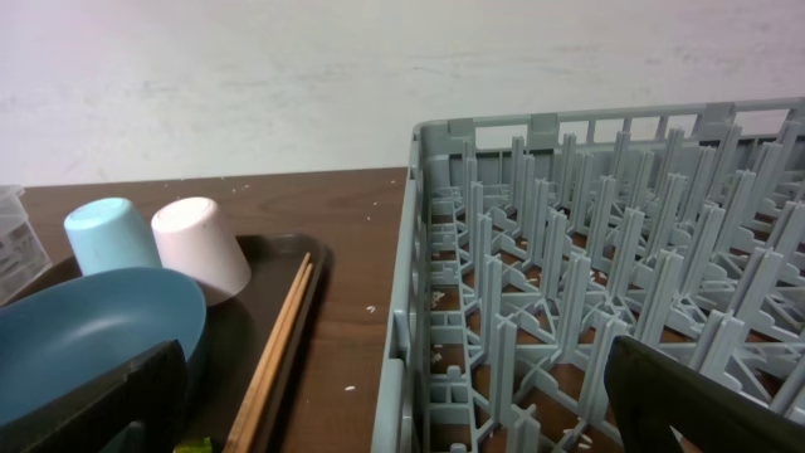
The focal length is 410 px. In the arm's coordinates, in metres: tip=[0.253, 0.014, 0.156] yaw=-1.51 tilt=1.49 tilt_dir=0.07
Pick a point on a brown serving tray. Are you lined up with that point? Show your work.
Brown serving tray: pixel (242, 318)
Where the gripper would land if lowered vertically: below the image
Offset right in the image ≈ -0.158 m
Offset up in the image ≈ 0.203 m
Image right, in the arm's axes = (cos(yaw), sin(yaw)) = (cos(-1.51), sin(-1.51)) = (0.061, -0.998)
Image up, in the arm's axes = (-sin(yaw), cos(yaw)) = (0.998, 0.061)
Move = offset right × image right + offset up × image up = -0.158 × (0.061, -0.998) + 0.203 × (0.998, 0.061) = (0.193, 0.170) m
New position = tip + move = (0.253, 0.014) + (0.193, 0.170) = (0.446, 0.184) m
Distance to move = √(0.193² + 0.170²) = 0.257 m
Lined up (within 0.02 m)? 0.257 ≥ 0.02, so no
